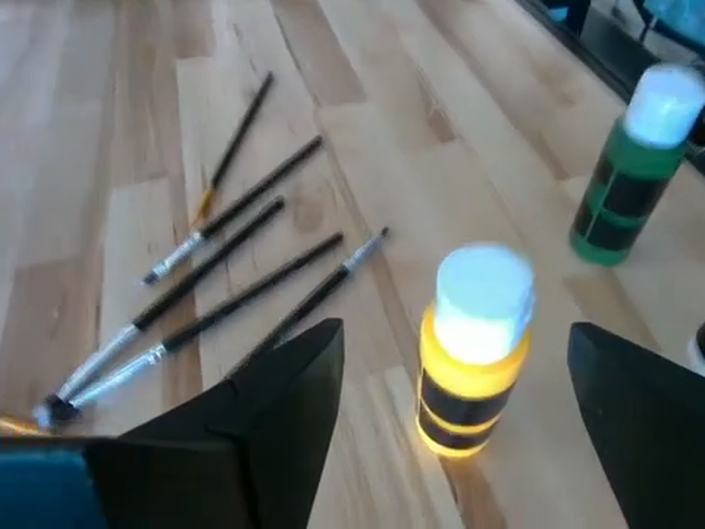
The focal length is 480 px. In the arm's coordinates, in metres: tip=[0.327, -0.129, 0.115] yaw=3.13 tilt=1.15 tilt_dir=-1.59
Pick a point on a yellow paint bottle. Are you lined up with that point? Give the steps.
Yellow paint bottle: pixel (476, 353)
Spot straight below the gripper: (438, 509)
Gap right in the image ≈ 0.007 m
Gap up in the image ≈ 0.012 m
Image right, in the arm's axes = (cos(yaw), sin(yaw)) = (cos(3.13), sin(3.13)) = (-1.000, 0.012)
Image up, in the arm's axes = (-sin(yaw), cos(yaw)) = (-0.012, -1.000)
Move = gap right × image right + gap up × image up = 0.007 × (-1.000, 0.012) + 0.012 × (-0.012, -1.000) = (-0.007, -0.012) m
Goal = tip + move = (0.327, -0.129) + (-0.007, -0.012) = (0.320, -0.141) m
Distance to move = √((-0.007)² + (-0.012)²) = 0.014 m
Lined up (within 0.02 m)? 0.014 < 0.02, so yes
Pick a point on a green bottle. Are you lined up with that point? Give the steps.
Green bottle: pixel (635, 168)
Spot straight below the gripper: (438, 509)
Gap right in the image ≈ 0.086 m
Gap up in the image ≈ 0.115 m
Image right, in the arm's axes = (cos(yaw), sin(yaw)) = (cos(3.13), sin(3.13)) = (-1.000, 0.012)
Image up, in the arm's axes = (-sin(yaw), cos(yaw)) = (-0.012, -1.000)
Move = gap right × image right + gap up × image up = 0.086 × (-1.000, 0.012) + 0.115 × (-0.012, -1.000) = (-0.087, -0.114) m
Goal = tip + move = (0.327, -0.129) + (-0.087, -0.114) = (0.240, -0.243) m
Distance to move = √((-0.087)² + (-0.114)²) = 0.143 m
Lined up (within 0.02 m)? 0.143 ≥ 0.02, so no
